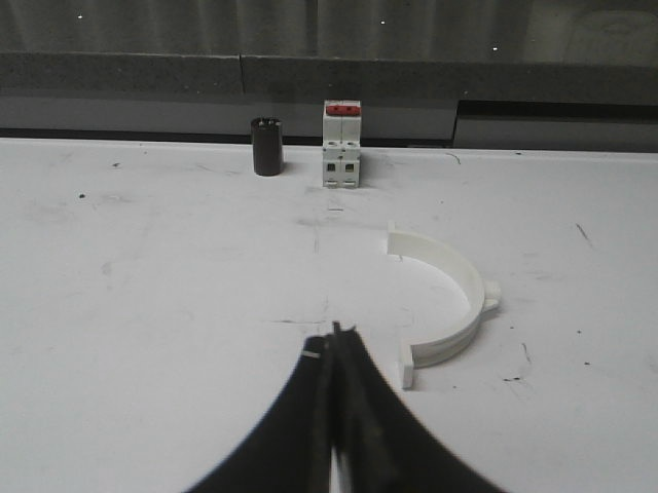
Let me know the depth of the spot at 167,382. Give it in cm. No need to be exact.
About 30 centimetres.

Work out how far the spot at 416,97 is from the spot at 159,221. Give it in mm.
It comes to 282 millimetres.

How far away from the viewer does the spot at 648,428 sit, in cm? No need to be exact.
It's roughly 27 centimetres from the lens.

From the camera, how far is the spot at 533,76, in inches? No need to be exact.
About 20 inches from the camera.

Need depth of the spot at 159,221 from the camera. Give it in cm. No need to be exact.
Around 44 centimetres.

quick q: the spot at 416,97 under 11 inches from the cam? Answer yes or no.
no

